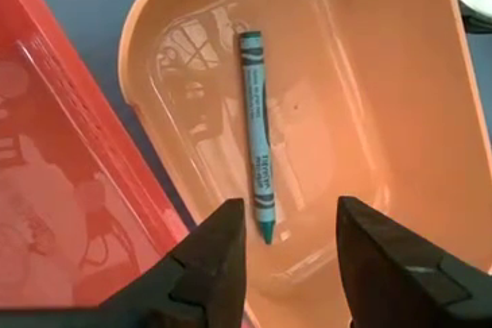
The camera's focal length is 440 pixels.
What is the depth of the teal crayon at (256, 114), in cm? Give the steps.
True size ≈ 9.0 cm
Edge pixels: (249, 31), (269, 243)
Apparent size = √((269 - 249)² + (243 - 31)²) = 213 px
Depth = focal length × true size / apparent size = 440 × 9.0 / 213 = 18.6 cm
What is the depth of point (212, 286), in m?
0.07
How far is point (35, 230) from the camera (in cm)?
16.4
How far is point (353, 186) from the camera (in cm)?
21.0
